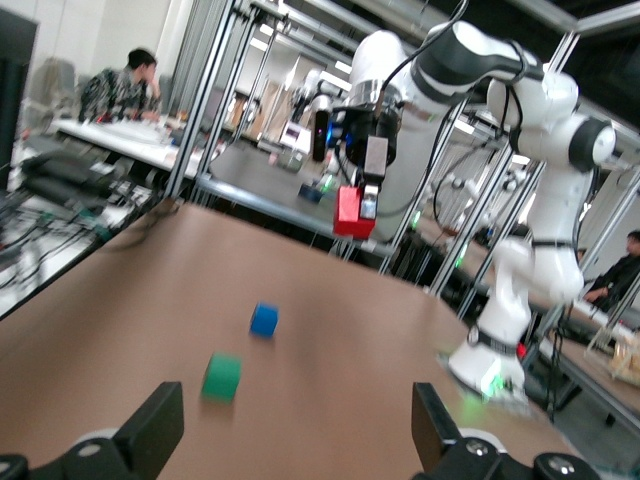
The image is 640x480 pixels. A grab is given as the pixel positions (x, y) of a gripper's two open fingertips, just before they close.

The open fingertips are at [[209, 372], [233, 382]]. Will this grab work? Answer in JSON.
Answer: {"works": false, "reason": "too_narrow"}

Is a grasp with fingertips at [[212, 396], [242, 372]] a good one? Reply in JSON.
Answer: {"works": true}

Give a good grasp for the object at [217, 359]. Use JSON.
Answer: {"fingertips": [[199, 372], [240, 384]]}

